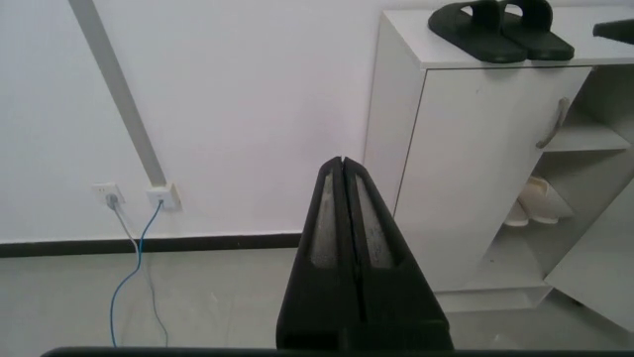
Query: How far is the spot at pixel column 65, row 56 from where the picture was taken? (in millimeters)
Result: About 620 mm.
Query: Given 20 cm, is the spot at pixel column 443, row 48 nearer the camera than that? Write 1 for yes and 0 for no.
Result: 0
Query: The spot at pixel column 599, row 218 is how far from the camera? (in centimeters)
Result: About 64.9 cm.
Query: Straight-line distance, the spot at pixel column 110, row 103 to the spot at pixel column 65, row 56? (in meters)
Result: About 0.111 m.
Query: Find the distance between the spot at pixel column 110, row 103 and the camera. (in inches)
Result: About 26.9 in.
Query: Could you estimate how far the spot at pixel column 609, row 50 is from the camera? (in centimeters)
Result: About 44.9 cm.
